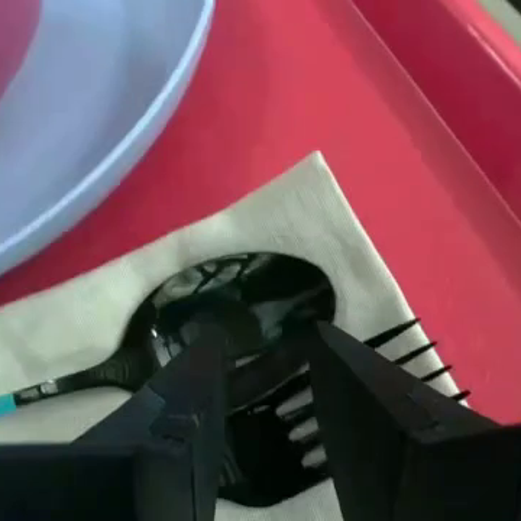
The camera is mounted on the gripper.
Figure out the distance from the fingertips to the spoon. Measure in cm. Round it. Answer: Around 2 centimetres.
